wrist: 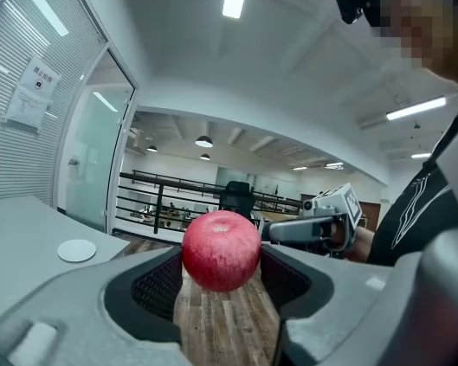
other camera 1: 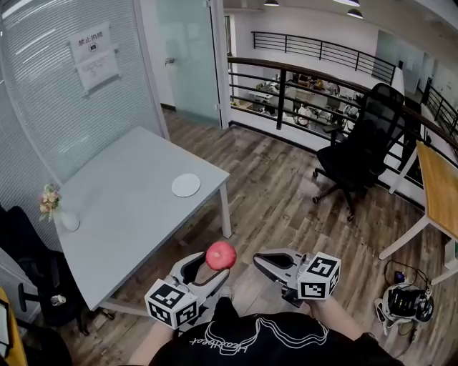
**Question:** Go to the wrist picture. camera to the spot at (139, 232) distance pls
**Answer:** Around 5.9 feet

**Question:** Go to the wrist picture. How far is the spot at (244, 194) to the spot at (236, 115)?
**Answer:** Around 4.5 feet

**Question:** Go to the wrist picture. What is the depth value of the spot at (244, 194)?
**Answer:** Around 5.9 feet

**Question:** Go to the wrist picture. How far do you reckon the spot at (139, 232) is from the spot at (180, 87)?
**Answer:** Around 8.4 feet

